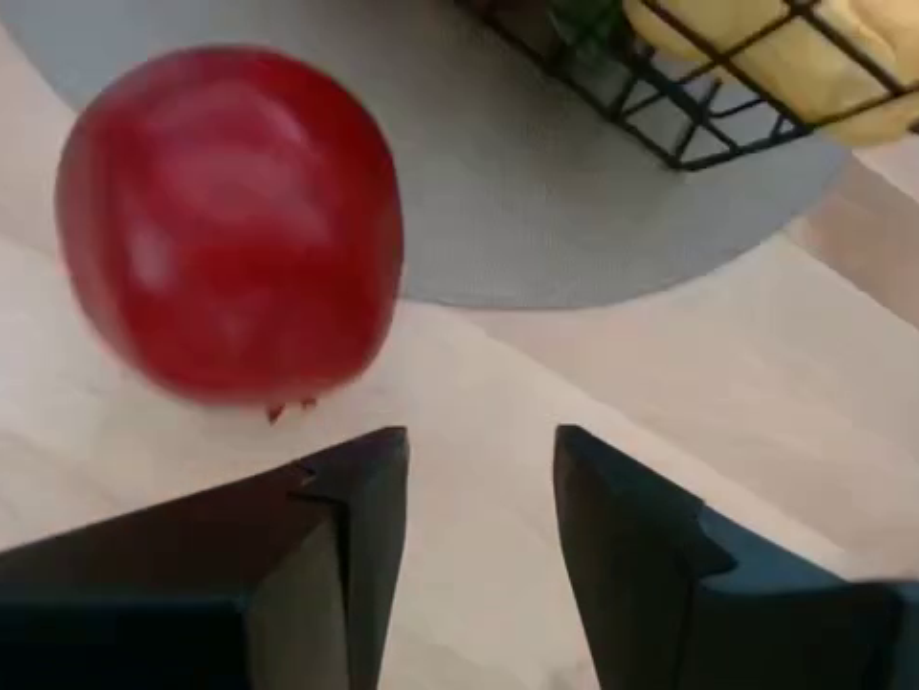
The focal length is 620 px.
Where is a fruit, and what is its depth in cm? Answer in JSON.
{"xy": [228, 207], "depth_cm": 11.4}
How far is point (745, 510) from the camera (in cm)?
22.0
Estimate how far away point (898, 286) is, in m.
0.24
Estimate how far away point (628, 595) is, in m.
0.07
